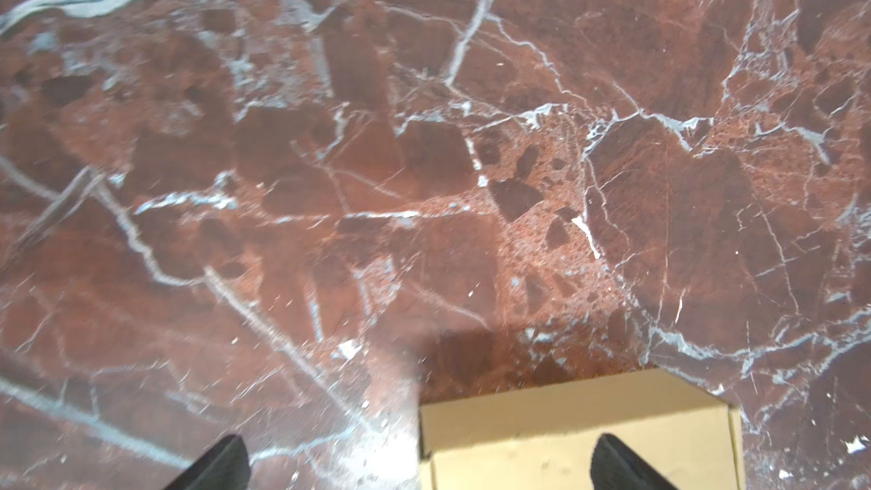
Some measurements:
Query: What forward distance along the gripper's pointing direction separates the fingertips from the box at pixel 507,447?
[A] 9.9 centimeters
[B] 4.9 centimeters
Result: [B]
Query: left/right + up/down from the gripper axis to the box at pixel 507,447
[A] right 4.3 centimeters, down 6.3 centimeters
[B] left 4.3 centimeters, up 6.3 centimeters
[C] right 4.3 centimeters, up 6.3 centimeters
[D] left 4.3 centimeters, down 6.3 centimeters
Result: [A]
